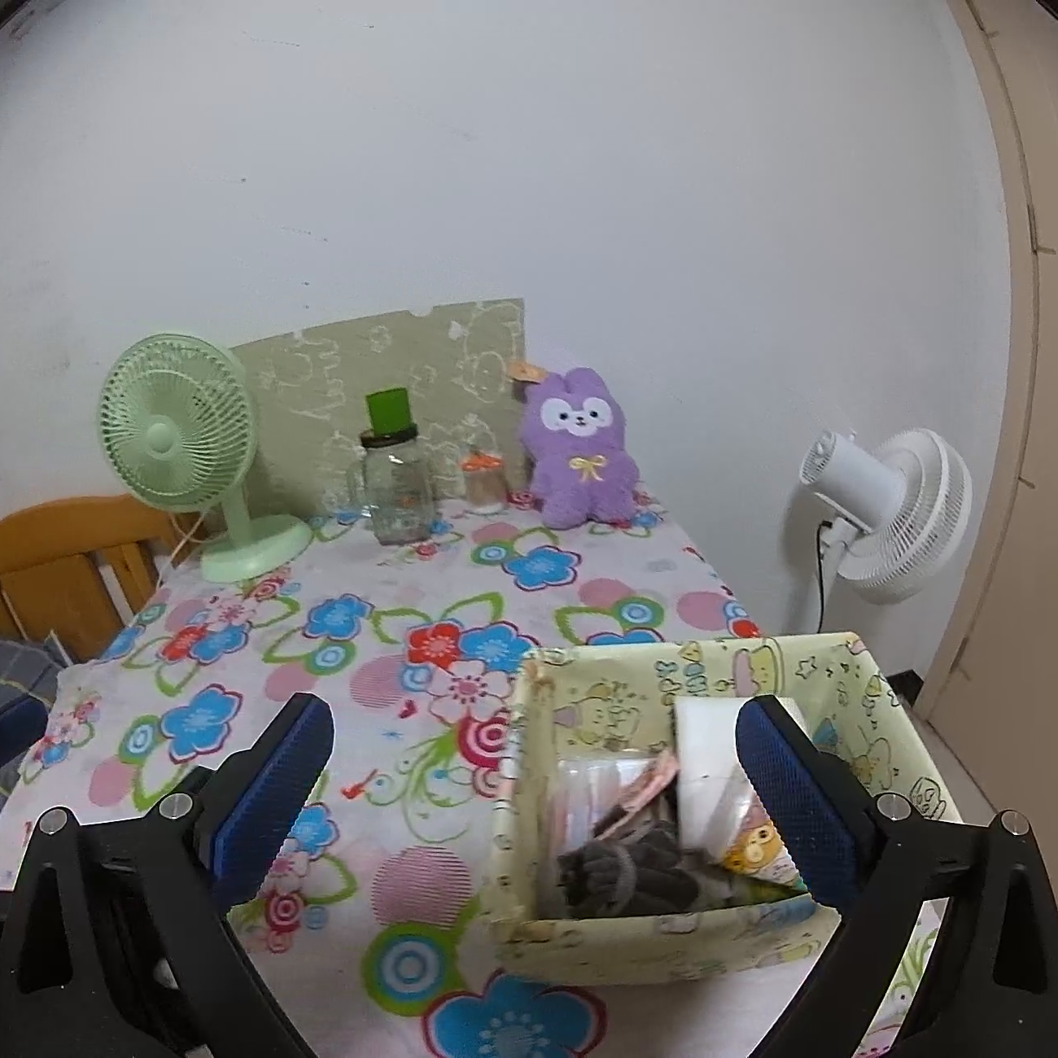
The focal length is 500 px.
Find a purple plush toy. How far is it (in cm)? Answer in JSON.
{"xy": [584, 475], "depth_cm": 59.7}
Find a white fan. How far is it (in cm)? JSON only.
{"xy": [901, 497], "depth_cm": 59.0}
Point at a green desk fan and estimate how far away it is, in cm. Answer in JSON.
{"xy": [177, 420], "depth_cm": 42.3}
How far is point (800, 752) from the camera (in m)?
0.085
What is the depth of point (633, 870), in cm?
17.4
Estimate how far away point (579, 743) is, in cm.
27.5
